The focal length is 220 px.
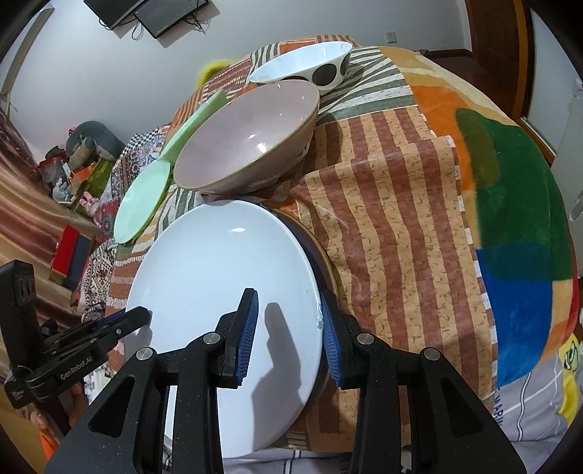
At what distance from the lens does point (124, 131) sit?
125.3 centimetres

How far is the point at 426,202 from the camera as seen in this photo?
13.5 cm

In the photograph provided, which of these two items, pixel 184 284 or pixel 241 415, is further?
pixel 184 284

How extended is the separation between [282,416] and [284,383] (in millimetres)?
20

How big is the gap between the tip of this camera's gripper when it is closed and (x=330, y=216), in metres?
0.06

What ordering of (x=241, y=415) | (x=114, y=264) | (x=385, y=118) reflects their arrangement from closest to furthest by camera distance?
(x=241, y=415) → (x=385, y=118) → (x=114, y=264)

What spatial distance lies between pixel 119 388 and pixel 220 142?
24.8cm

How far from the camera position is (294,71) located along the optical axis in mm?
271

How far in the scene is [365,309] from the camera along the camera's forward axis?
0.434ft

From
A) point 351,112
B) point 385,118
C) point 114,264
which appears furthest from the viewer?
point 114,264

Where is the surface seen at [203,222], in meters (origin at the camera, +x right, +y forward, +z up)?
(-0.066, 0.174, 0.016)

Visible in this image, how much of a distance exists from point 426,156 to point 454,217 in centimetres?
4.9

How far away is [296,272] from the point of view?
0.12 m

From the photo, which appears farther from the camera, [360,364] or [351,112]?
[351,112]

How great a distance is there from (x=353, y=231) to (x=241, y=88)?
578mm

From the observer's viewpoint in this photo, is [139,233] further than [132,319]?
Yes

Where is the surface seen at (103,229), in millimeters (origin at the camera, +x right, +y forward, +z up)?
(-853, 804, 63)

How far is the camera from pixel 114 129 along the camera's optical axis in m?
1.21

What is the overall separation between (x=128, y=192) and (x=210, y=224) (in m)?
0.38

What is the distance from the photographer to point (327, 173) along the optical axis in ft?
0.50

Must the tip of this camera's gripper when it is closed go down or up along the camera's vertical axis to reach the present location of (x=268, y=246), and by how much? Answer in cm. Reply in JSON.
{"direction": "up", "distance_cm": 3.4}

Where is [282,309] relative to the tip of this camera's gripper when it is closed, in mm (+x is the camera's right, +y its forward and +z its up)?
(-3, 1, -3)

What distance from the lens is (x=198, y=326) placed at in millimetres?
157

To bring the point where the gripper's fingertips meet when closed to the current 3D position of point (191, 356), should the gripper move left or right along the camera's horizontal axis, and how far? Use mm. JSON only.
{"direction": "left", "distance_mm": 34}

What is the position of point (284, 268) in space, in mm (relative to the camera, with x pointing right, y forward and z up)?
(-1, 133, -16)

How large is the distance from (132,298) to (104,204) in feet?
3.11

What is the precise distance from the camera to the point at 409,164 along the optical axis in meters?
0.12
